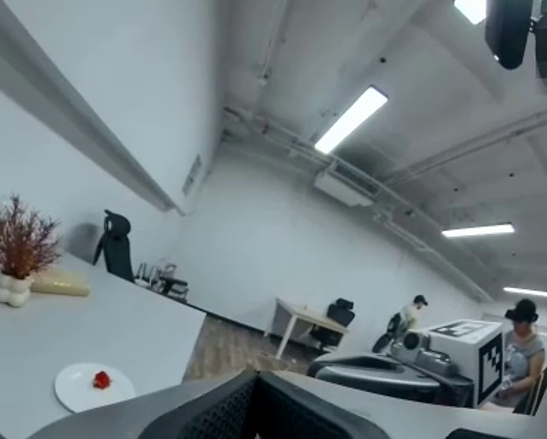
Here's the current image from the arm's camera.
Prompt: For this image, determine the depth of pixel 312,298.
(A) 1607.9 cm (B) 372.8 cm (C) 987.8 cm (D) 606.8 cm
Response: B

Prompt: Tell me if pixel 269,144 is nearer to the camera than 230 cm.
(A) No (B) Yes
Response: A

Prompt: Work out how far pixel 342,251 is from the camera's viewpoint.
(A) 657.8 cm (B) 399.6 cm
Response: B

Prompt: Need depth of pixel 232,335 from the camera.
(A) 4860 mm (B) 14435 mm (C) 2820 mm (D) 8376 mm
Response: C

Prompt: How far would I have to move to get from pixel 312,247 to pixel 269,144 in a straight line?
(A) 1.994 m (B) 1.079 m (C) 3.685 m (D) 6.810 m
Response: A

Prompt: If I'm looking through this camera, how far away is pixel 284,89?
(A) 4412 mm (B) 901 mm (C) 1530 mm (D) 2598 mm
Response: D

